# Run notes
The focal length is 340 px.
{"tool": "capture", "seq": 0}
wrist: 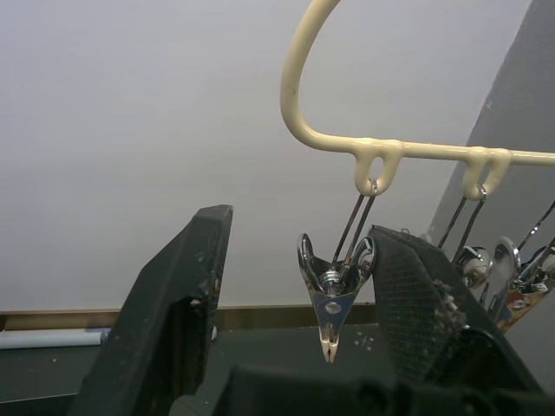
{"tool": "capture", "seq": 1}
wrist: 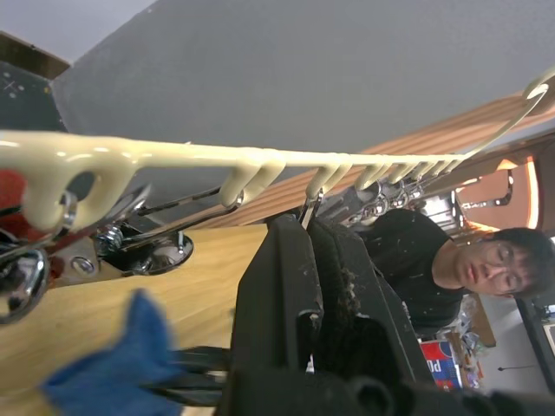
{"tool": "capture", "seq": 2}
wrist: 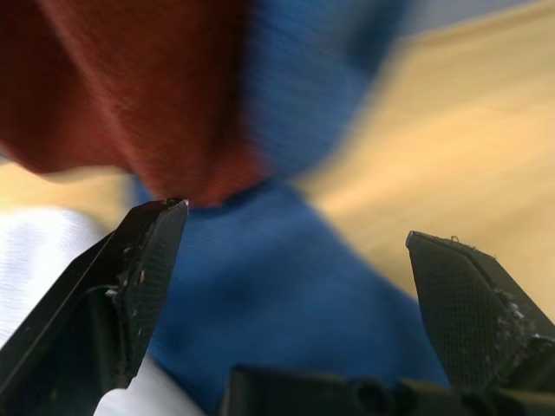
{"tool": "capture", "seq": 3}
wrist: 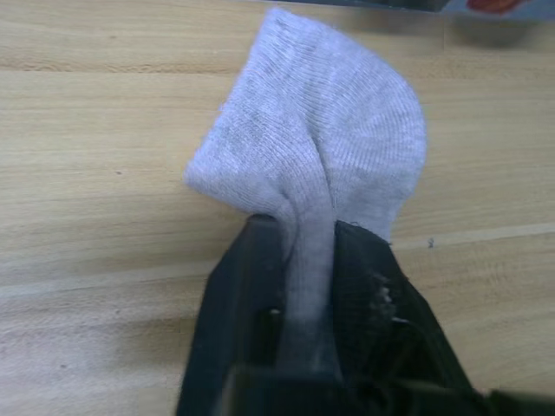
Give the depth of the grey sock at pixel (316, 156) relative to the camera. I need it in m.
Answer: 0.096 meters
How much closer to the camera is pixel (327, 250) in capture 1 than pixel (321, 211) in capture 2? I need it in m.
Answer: 0.128 meters
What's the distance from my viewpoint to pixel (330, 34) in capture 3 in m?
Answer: 0.113 meters
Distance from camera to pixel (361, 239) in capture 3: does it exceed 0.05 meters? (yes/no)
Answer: yes
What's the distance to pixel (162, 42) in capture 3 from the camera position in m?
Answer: 0.135 meters
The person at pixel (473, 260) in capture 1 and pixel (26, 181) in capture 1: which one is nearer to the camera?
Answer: pixel (26, 181) in capture 1
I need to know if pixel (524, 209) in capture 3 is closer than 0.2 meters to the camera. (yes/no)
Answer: yes
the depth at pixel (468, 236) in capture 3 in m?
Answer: 0.137 meters
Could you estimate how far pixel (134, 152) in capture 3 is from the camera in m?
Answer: 0.120 meters
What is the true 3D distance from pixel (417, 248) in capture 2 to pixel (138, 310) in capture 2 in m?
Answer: 0.079 meters
